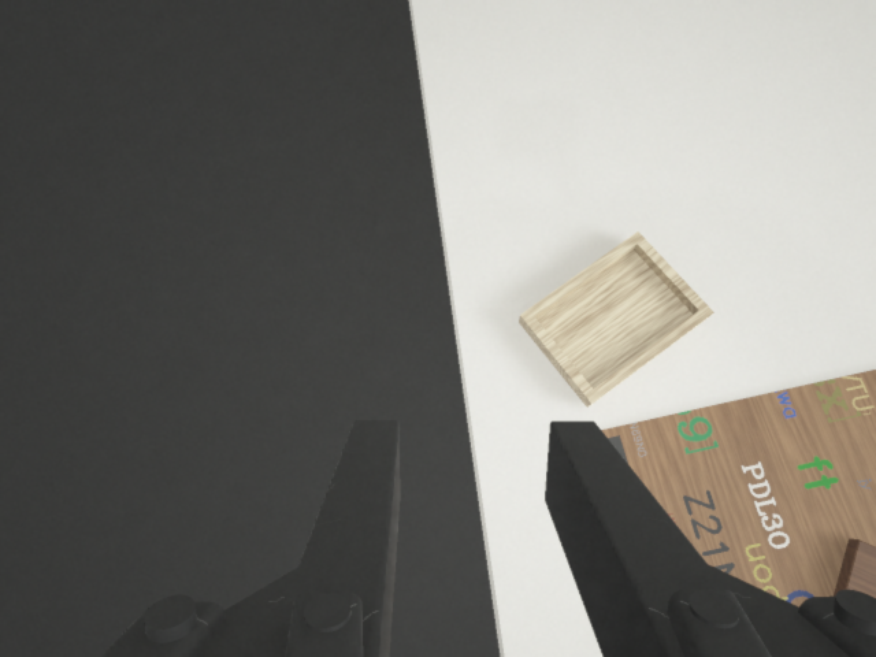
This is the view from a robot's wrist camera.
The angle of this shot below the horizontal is 72 degrees.
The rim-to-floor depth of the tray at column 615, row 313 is 0.8 centimeters.
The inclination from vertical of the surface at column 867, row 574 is 90 degrees.
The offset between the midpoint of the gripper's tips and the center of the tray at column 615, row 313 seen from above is 11.7 centimeters.
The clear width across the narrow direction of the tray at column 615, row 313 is 4.9 centimeters.
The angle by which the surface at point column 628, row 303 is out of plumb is 90 degrees.
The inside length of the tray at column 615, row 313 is 7.2 centimeters.
